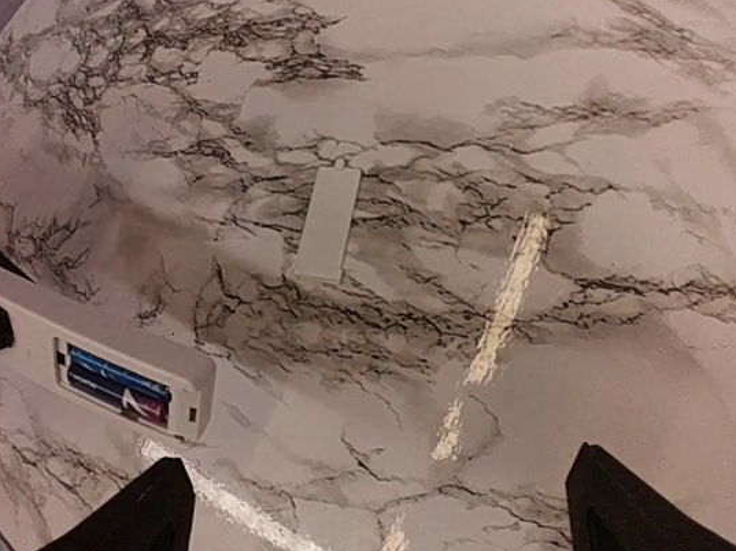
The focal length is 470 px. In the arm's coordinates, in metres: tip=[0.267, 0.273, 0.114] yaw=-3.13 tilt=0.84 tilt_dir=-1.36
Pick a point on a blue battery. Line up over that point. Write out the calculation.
Blue battery: at (82, 358)
Going straight down, the gripper lands at: (431, 448)
Gap right in the picture ≈ -0.114 m
Gap up in the picture ≈ 0.029 m
Picture right, in the arm's axes = (cos(yaw), sin(yaw)) = (cos(-3.13), sin(-3.13)) = (-1.000, -0.012)
Picture up, in the arm's axes = (-sin(yaw), cos(yaw)) = (0.012, -1.000)
Move = gap right * picture right + gap up * picture up = -0.114 * (-1.000, -0.012) + 0.029 * (0.012, -1.000) = (0.114, -0.028) m
Target = tip + move = (0.267, 0.273) + (0.114, -0.028) = (0.381, 0.245) m
Distance to move = sqrt(0.114^2 + (-0.028)^2) = 0.117 m
Already lined up (within 0.02 m)? 0.117 >= 0.02, so no
